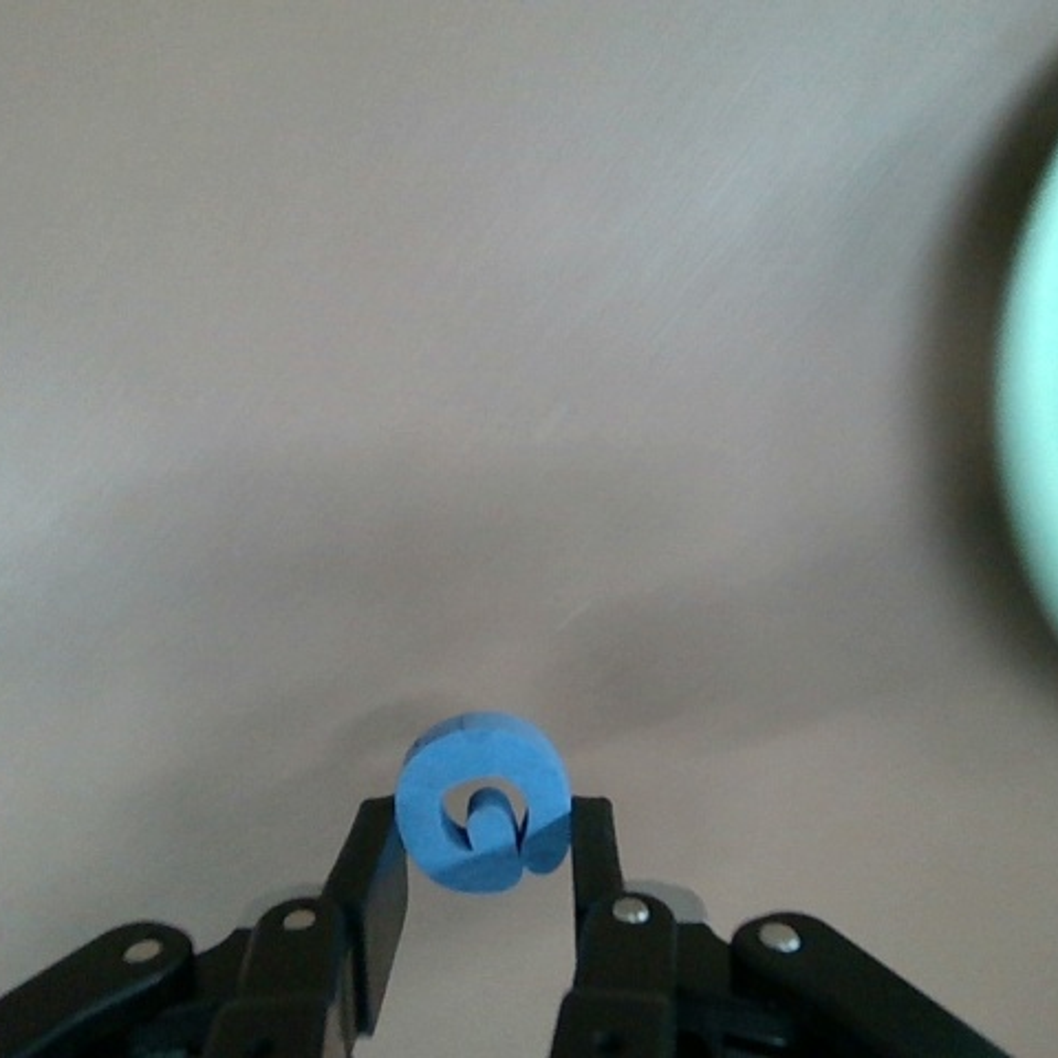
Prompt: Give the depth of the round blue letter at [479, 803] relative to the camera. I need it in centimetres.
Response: Around 14.6 cm.

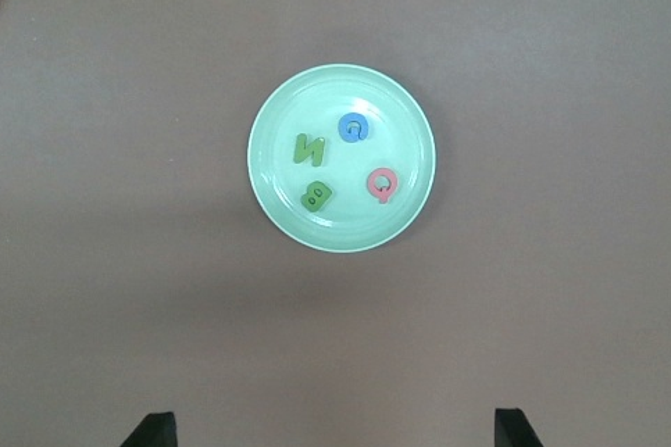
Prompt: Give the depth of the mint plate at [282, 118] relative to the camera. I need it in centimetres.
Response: Around 57.9 cm.

